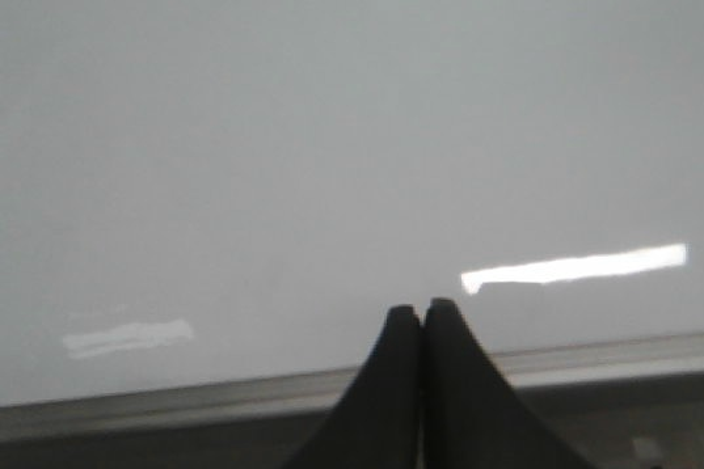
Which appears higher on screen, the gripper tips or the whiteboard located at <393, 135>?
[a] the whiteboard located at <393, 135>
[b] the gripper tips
a
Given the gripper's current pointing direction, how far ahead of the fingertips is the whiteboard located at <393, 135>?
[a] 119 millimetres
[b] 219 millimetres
b
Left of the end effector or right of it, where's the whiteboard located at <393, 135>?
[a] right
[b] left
b
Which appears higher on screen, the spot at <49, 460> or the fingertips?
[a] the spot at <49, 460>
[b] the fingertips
b
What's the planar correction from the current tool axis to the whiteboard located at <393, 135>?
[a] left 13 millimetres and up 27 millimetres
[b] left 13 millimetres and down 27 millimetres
b
